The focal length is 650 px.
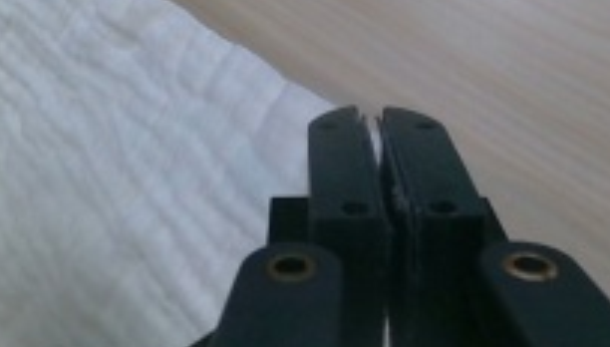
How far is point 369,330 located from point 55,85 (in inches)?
5.99

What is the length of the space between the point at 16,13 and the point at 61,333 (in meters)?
0.107

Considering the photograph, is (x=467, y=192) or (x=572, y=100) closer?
(x=467, y=192)

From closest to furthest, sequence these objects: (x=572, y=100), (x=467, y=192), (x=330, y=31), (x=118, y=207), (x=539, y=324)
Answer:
(x=539, y=324)
(x=467, y=192)
(x=118, y=207)
(x=572, y=100)
(x=330, y=31)

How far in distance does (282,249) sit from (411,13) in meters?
0.231

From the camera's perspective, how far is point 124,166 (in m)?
0.180

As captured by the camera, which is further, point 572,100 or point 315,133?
point 572,100

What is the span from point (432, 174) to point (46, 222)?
0.442 feet

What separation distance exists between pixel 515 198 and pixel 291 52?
0.115m

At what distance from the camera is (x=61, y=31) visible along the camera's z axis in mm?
206

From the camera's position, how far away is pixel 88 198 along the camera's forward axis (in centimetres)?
18.1

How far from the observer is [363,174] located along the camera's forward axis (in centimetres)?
8.7

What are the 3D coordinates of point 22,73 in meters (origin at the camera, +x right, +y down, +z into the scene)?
(-0.090, -0.032, 0.205)

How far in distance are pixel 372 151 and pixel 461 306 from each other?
1.04 inches

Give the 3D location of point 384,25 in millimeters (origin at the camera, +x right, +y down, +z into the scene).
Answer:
(35, -65, 282)

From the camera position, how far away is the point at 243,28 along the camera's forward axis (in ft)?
0.967

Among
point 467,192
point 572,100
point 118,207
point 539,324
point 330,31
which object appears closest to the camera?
point 539,324

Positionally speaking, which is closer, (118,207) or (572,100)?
(118,207)

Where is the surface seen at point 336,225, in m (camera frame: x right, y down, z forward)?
(0.004, 0.006, 0.077)

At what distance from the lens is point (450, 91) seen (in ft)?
0.834

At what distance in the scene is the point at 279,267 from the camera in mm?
72

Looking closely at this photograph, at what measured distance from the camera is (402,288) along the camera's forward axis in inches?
3.24

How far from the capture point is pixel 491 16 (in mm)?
276
